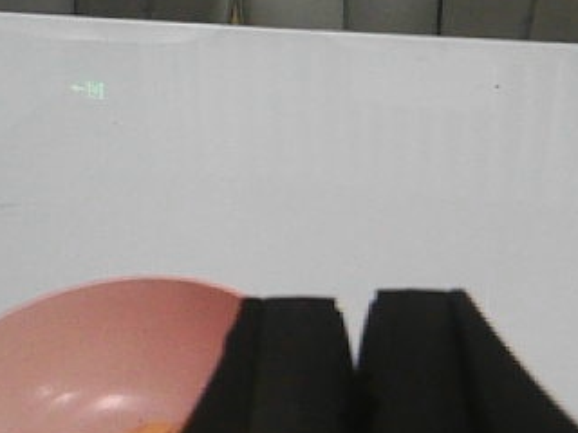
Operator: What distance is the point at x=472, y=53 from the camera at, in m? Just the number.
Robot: 0.816
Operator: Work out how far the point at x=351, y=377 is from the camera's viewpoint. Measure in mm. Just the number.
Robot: 101
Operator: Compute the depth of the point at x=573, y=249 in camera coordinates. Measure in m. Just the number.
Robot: 0.511
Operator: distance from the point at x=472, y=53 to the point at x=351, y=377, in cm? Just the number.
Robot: 75.3
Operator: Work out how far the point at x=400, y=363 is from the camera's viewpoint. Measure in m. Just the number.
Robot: 0.100
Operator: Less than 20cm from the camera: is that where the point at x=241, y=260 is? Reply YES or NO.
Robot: NO
